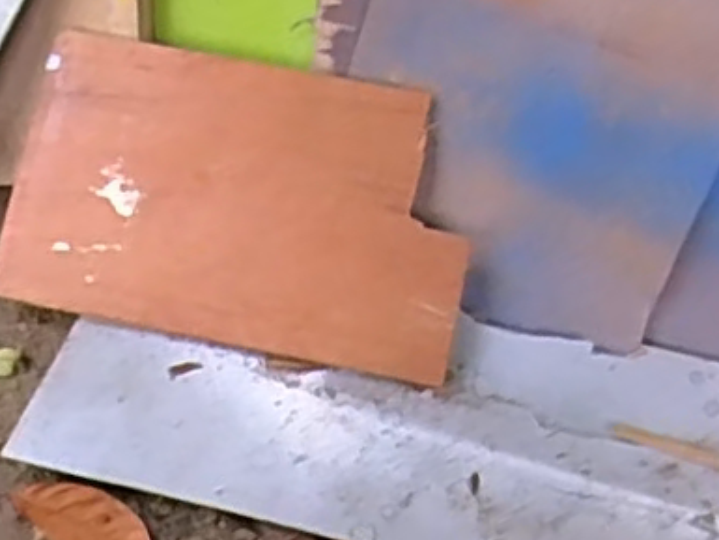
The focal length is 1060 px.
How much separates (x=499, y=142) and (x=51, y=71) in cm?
48.6

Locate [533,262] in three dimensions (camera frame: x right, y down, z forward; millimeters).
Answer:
(181, -8, 1107)

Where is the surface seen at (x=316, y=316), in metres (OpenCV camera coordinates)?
(-0.044, 0.048, 1.090)

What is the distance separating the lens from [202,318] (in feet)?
3.618

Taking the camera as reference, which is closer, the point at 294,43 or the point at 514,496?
the point at 514,496

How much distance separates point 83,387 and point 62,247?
156 millimetres

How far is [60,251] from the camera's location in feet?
3.681

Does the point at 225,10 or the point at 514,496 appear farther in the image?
the point at 225,10

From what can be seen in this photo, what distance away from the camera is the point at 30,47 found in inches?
47.10

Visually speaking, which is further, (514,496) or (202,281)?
(202,281)

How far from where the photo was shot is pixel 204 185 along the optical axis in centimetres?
111.9

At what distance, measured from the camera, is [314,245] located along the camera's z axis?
109.2 cm

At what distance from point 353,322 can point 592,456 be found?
10.77 inches

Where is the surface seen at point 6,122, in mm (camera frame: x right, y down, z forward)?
(-394, -165, 1208)

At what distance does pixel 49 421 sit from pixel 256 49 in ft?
1.487

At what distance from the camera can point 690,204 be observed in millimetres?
1052

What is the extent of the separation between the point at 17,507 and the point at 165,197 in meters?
0.343

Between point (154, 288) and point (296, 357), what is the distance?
16.4 centimetres

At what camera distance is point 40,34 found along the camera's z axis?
119.3 cm

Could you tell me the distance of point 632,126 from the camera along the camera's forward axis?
1061 millimetres

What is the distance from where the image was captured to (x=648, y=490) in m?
1.015
